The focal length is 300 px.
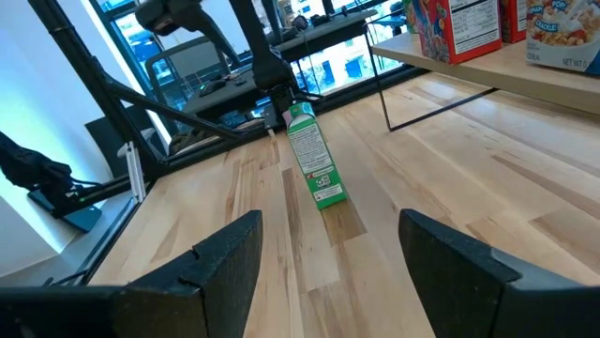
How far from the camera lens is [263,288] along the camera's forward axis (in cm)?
31.9

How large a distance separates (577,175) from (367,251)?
0.728ft

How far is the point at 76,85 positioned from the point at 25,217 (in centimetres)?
141.0

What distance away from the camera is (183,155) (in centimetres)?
79.2

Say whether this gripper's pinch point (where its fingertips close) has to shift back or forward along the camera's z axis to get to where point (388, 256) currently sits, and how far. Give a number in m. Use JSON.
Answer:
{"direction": "forward", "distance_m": 0.190}

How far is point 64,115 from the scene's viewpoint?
3185 mm

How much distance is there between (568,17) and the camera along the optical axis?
0.534 feet

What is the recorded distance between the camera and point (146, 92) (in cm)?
356.1

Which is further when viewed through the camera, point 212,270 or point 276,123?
point 276,123

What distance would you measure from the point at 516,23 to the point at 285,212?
32.6 cm

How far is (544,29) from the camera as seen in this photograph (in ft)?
0.594

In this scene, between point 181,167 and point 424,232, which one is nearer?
point 424,232

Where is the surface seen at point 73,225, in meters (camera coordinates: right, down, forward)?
(-2.220, 0.539, 2.877)

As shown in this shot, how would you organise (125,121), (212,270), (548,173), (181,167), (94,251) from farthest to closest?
(181,167) > (125,121) > (94,251) > (548,173) > (212,270)

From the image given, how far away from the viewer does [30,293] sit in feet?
0.116

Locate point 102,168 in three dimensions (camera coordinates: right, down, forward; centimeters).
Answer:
(-232.3, -0.8, 344.8)

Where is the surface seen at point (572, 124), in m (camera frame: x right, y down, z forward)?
(0.328, -0.055, 0.371)

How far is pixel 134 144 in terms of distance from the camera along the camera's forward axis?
0.716 metres

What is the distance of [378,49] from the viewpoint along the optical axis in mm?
442

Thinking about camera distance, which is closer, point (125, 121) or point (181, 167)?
point (125, 121)

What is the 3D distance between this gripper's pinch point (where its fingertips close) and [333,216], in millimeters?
278

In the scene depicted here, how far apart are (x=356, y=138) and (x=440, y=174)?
0.202 meters

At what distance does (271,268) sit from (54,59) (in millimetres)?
3845

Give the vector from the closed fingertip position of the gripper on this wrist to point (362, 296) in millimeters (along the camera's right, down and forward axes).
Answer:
(40, 94, 161)

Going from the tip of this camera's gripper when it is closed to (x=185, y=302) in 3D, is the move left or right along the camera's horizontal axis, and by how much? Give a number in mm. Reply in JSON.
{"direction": "left", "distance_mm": 32}

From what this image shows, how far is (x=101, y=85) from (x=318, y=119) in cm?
48.0

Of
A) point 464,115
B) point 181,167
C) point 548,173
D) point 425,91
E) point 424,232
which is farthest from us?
point 181,167
